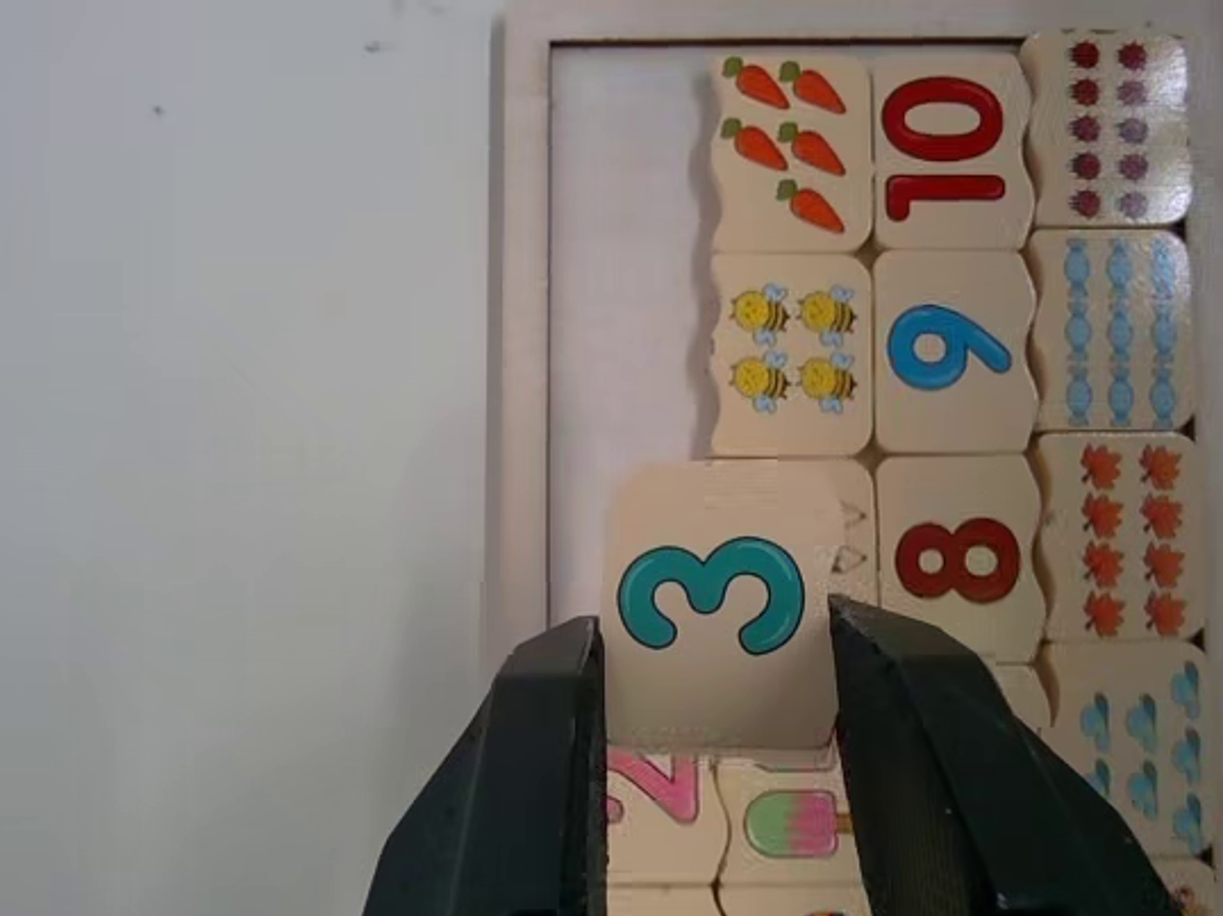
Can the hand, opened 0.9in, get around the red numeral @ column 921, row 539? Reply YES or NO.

YES

